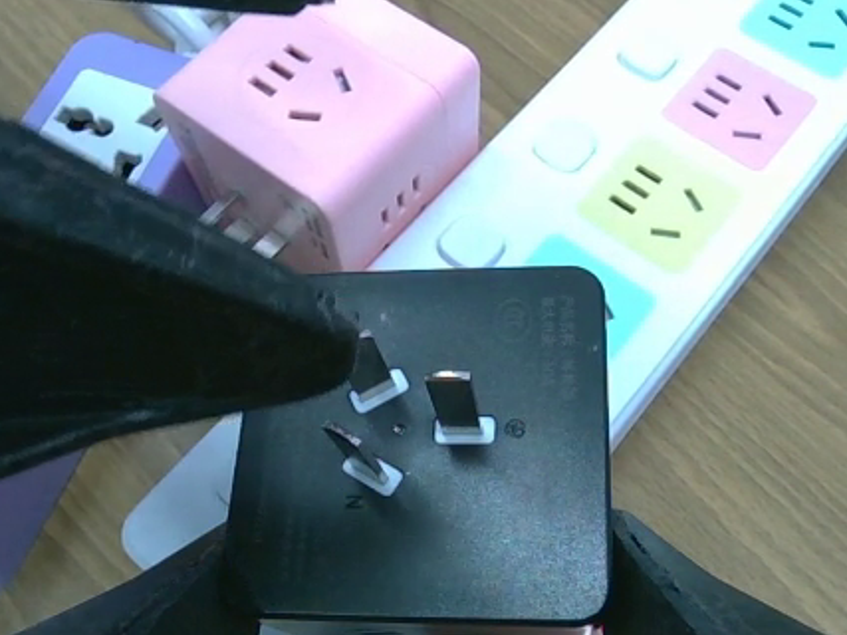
sensor-to-pink adapter at (320, 122) distance (centimetres) = 18.6
the black cube adapter at (421, 505) vs the white power strip at (677, 145) closest = black cube adapter
the pink adapter at (320, 122) grip opening (centimetres) = 7.2
